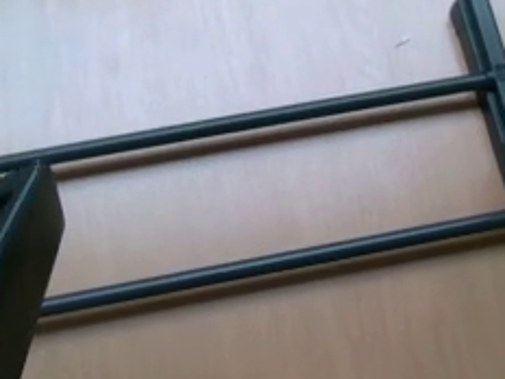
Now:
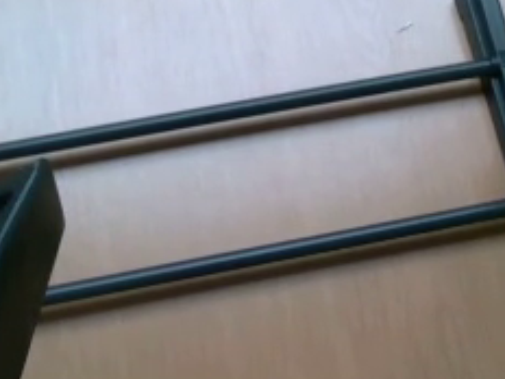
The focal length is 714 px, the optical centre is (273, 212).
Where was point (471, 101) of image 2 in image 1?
[467, 114]
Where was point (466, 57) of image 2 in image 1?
[462, 71]
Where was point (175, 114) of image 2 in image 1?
[175, 127]
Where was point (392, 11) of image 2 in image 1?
[390, 27]
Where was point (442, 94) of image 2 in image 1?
[439, 108]
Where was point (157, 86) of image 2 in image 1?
[158, 99]
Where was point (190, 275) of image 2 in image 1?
[190, 286]
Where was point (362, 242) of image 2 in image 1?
[360, 253]
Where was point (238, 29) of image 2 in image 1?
[238, 44]
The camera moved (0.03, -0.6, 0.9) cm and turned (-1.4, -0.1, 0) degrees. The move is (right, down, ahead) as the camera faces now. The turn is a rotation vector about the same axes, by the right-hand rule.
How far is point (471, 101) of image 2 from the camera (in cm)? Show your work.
Same point in image 1: (467, 114)
Lens distortion: small
Corrected for the turn = (467, 114) rotated by (1.4, 0.1, 0) degrees = (469, 96)
Shift in y = 96 - 101 = -5 px, too small to triangulate
Depth ~ 81.8 cm
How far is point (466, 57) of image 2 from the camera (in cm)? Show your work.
Same point in image 1: (462, 71)
Lens distortion: small
Corrected for the turn = (462, 71) rotated by (1.4, 0.1, 0) degrees = (464, 53)
Shift in y = 53 - 57 = -4 px, too small to triangulate
Depth ~ 83.3 cm
